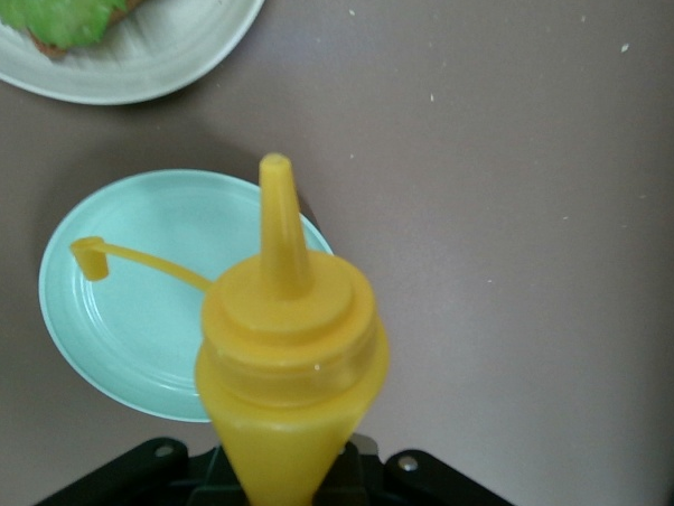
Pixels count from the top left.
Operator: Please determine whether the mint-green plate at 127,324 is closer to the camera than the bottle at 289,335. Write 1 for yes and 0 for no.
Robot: 0
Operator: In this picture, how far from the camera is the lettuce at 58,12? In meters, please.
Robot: Roughly 0.213 meters.
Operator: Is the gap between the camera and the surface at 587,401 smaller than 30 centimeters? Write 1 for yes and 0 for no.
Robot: 0
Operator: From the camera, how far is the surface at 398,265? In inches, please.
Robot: 12.7 inches from the camera.
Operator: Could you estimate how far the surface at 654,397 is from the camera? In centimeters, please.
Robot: Roughly 41.5 centimeters.
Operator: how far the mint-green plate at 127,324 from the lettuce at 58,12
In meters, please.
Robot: Just about 0.197 meters.
